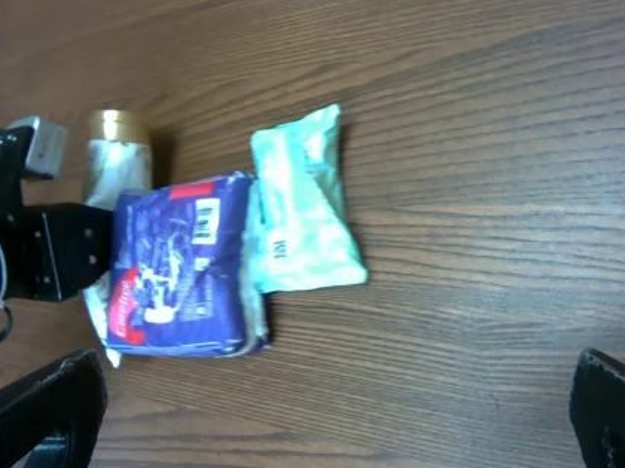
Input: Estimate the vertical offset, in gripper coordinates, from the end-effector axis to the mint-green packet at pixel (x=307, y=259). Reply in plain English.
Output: For the arm to point straight at the mint-green packet at pixel (x=307, y=259), its up/down shift in the end effector's frame is 10.7 centimetres down.
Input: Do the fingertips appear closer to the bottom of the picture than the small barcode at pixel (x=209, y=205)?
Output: Yes.
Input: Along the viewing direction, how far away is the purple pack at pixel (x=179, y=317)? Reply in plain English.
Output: Along the camera's viewing axis, the purple pack is 33.7 centimetres out.
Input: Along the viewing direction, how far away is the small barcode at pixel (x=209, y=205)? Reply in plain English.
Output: Along the camera's viewing axis, the small barcode at pixel (x=209, y=205) is 34.2 centimetres out.
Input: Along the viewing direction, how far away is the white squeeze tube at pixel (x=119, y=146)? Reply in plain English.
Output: Along the camera's viewing axis, the white squeeze tube at pixel (x=119, y=146) is 39.4 centimetres out.
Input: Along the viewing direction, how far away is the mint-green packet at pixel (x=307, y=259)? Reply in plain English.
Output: Along the camera's viewing axis, the mint-green packet is 33.7 centimetres out.
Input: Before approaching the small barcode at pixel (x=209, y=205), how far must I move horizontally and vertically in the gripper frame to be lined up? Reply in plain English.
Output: To center the small barcode at pixel (x=209, y=205) on the tool axis, the gripper moves 9.0 centimetres left and 7.6 centimetres down.
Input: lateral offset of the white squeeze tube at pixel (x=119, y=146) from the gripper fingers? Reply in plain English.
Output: The lateral offset of the white squeeze tube at pixel (x=119, y=146) from the gripper fingertips is 17.8 centimetres left.
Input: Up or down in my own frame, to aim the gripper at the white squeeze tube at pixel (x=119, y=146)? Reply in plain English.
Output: In the gripper's frame, the vertical direction toward the white squeeze tube at pixel (x=119, y=146) is down.
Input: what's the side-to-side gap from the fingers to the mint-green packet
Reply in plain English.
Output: The off-center distance of the mint-green packet from the gripper centerline is 2.1 centimetres left.
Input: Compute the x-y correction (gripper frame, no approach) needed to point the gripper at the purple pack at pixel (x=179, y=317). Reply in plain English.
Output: The alignment correction needed for the purple pack at pixel (x=179, y=317) in the gripper frame is 11.0 centimetres left and 14.4 centimetres down.
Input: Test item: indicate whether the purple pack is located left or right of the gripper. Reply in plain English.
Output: To grasp the purple pack, the jaws have to slide left.
